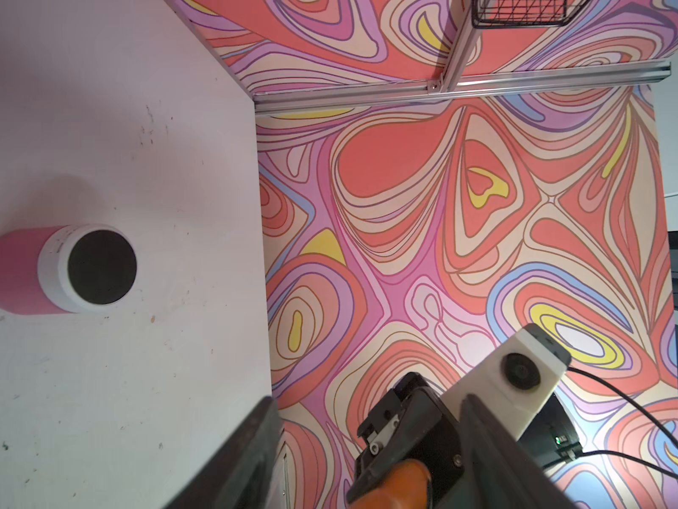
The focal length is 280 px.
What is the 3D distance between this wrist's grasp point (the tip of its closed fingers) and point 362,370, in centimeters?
63.4

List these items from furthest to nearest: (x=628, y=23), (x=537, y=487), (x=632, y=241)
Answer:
(x=632, y=241)
(x=628, y=23)
(x=537, y=487)

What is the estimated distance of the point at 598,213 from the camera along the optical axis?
0.60 metres

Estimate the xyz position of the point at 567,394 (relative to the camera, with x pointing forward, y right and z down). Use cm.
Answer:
(61.4, 53.5, 30.6)

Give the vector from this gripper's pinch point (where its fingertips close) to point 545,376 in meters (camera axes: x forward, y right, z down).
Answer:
(0.052, 0.105, 0.013)

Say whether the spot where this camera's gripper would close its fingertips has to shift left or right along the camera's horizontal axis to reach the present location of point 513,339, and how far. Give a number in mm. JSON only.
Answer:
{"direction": "right", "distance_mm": 95}

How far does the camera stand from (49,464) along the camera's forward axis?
0.25 meters

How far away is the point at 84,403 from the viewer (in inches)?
10.80

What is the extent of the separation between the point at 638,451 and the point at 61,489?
3.291 ft

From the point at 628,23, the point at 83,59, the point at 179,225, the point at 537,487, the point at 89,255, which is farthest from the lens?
the point at 628,23

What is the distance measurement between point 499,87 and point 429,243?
0.38 m

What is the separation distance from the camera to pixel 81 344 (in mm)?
274

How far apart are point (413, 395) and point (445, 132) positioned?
63.3 centimetres

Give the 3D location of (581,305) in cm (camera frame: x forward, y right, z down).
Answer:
(60.6, 56.4, 11.1)

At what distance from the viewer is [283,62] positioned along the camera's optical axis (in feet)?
1.92

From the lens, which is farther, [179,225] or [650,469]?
[650,469]

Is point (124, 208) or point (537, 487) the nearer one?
point (537, 487)

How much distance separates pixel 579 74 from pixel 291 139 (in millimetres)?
690

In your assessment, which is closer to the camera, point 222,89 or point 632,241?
point 222,89

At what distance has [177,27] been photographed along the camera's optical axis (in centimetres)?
41.6

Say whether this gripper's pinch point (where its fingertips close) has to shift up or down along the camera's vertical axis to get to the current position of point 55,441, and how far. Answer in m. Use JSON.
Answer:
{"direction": "down", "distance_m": 0.088}

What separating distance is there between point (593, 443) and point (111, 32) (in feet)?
3.53

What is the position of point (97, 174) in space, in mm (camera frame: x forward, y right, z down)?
(295, -227, -72)

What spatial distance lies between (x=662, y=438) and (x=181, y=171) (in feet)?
3.58

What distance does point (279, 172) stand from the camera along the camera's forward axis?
2.357 ft

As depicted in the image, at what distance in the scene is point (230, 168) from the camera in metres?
0.54

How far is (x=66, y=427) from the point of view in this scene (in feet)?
0.85
